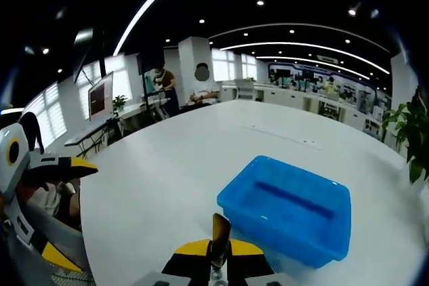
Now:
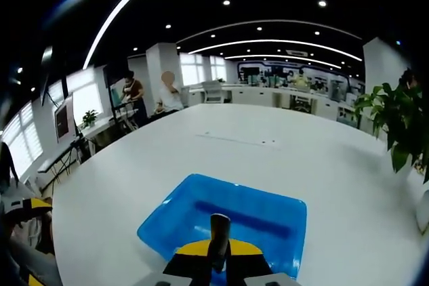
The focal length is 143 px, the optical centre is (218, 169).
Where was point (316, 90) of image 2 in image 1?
[345, 99]
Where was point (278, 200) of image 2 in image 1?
[330, 184]
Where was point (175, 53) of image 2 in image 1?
[208, 48]
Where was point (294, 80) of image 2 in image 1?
[324, 86]
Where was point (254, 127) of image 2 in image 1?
[294, 127]
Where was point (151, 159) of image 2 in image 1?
[200, 143]
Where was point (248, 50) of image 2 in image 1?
[279, 52]
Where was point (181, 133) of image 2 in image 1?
[226, 123]
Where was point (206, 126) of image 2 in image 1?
[249, 120]
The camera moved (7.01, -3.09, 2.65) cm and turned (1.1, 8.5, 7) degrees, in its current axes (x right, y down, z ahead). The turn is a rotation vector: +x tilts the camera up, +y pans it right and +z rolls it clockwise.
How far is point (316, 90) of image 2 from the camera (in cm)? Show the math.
Same point in image 1: (345, 99)
Lens distortion: too large to triangulate
Depth ≈ 342.7 cm
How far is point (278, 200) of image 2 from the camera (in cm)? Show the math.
Same point in image 1: (330, 184)
Lens distortion: too large to triangulate
Depth ≈ 16.5 cm
